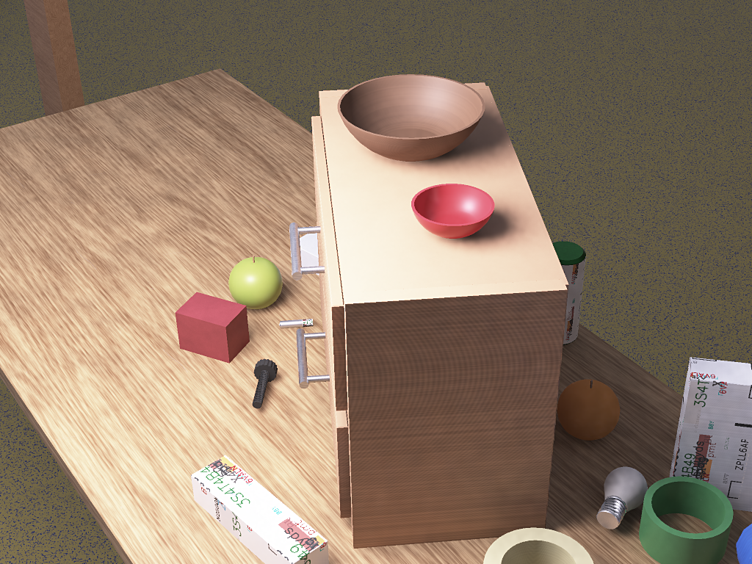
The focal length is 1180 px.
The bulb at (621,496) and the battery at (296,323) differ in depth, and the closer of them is the bulb.
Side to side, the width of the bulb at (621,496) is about 4 centimetres.
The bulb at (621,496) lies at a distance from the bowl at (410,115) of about 49 centimetres.
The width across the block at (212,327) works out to 10 centimetres.
